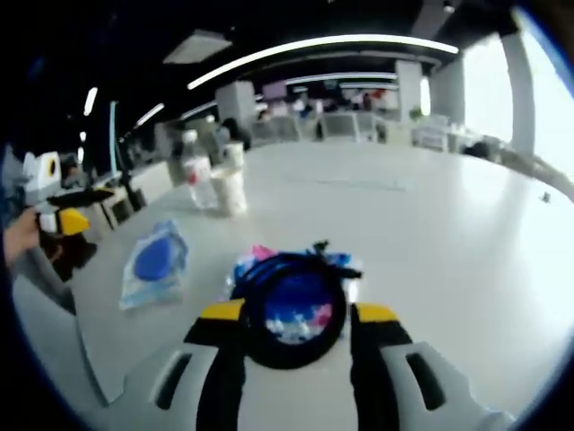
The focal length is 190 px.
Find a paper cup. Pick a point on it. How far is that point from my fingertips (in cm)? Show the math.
Where the fingertips would meet: at (311, 298), depth ≈ 12.8 cm
Paper cup: at (226, 179), depth ≈ 31.0 cm
Forward = object depth - fingertip depth = 31.0 - 12.8 = 18.2 cm
Right of the fingertips ≈ -13.0 cm
Down from the fingertips ≈ -12.6 cm
Total distance = √(forward² + right² + down²) = √(18.2² + (-13.0)² + (-12.6)²) = 25.7 cm
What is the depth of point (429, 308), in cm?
14.4
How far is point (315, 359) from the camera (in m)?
0.124
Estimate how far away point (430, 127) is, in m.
2.100
